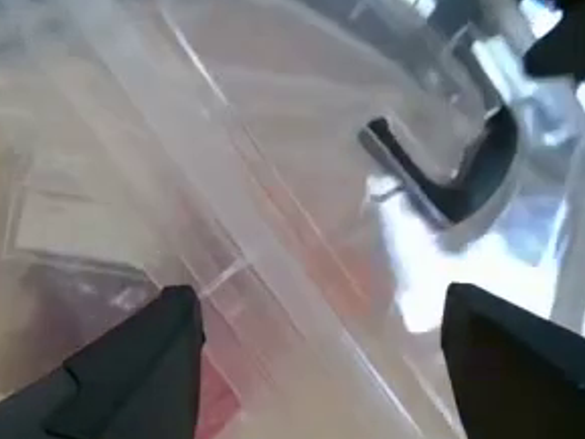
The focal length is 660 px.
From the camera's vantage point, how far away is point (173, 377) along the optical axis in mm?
82

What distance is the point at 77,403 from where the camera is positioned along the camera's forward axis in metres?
0.064

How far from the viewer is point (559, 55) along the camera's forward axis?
0.919 ft

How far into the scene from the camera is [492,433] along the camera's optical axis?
0.288 feet

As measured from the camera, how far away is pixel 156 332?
0.270ft

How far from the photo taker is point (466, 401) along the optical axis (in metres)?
0.096

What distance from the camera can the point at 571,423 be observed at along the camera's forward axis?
2.74 inches

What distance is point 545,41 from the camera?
0.907 ft

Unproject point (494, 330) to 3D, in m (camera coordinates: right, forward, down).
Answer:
(0.026, 0.086, 0.014)

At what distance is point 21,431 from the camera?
59mm

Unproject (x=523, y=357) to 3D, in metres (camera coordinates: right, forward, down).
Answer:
(0.027, 0.079, 0.016)
